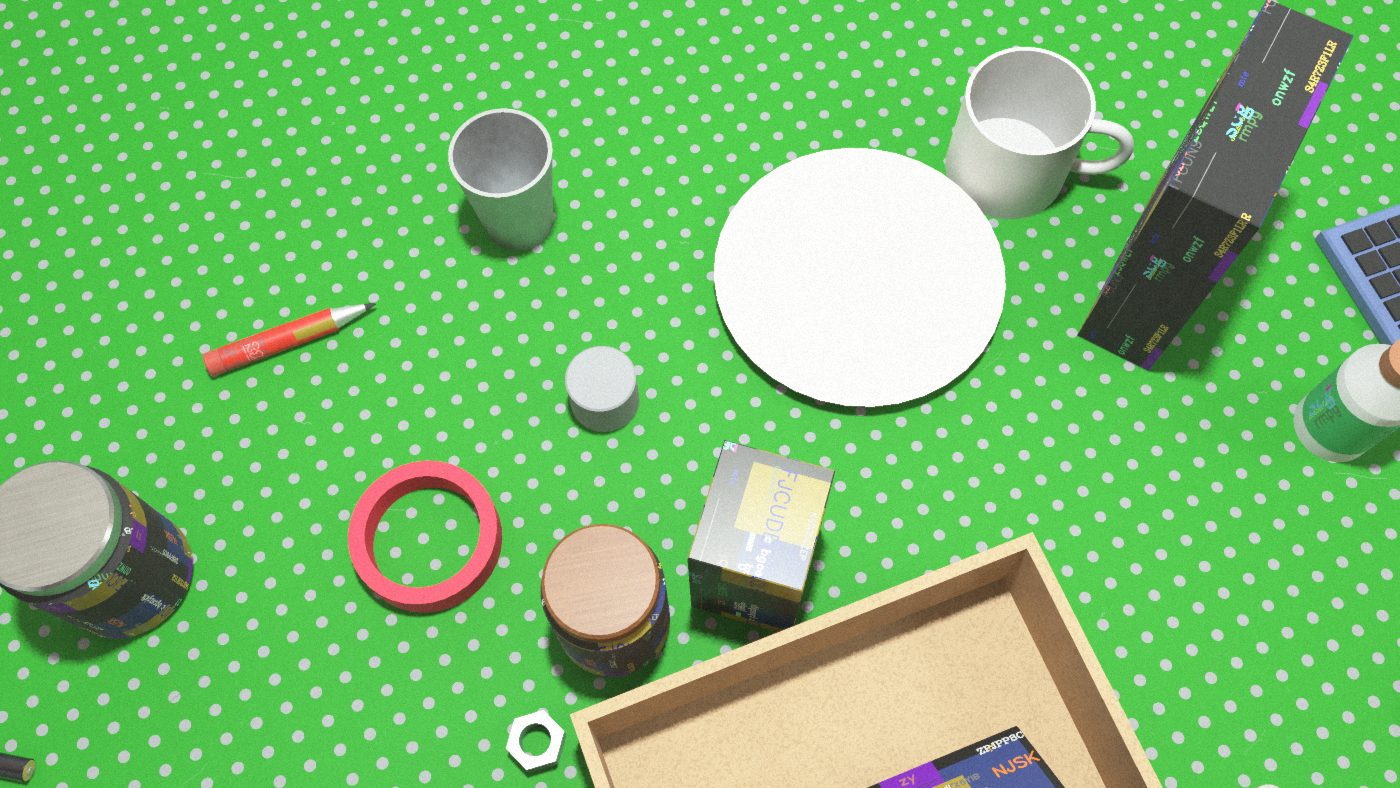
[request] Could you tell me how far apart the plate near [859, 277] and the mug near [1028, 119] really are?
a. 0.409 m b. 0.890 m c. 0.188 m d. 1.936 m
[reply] c.
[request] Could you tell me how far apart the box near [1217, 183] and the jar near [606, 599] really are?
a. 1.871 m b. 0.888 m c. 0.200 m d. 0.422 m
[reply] d.
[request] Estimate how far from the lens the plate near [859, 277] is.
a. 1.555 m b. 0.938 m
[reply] b.
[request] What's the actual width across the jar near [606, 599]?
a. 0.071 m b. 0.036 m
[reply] a.
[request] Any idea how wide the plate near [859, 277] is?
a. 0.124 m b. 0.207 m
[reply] b.
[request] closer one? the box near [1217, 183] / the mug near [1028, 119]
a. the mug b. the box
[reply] b.
